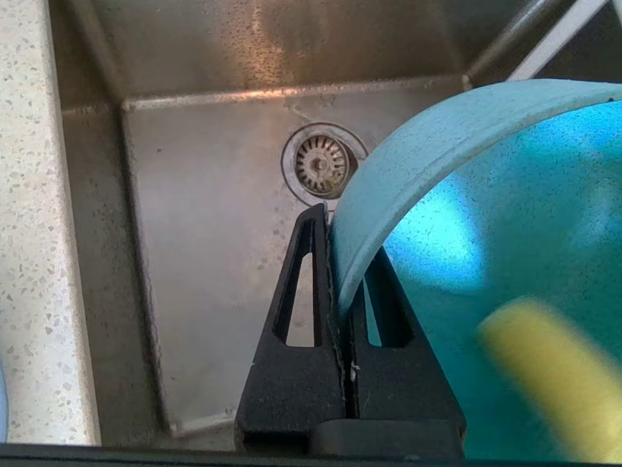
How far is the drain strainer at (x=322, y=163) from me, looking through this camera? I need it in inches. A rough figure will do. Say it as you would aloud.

Twenty inches

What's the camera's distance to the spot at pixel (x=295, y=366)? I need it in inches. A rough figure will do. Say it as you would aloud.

Three inches

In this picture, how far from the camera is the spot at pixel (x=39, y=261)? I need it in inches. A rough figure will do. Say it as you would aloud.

Nine inches

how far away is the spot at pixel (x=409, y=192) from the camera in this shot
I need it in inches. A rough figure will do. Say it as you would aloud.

Three inches

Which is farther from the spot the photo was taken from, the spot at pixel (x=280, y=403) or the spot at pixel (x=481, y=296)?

The spot at pixel (x=481, y=296)

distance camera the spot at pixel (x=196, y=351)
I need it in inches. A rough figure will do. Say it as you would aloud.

Seventeen inches

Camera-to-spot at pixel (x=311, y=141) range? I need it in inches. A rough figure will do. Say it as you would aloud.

Twenty inches

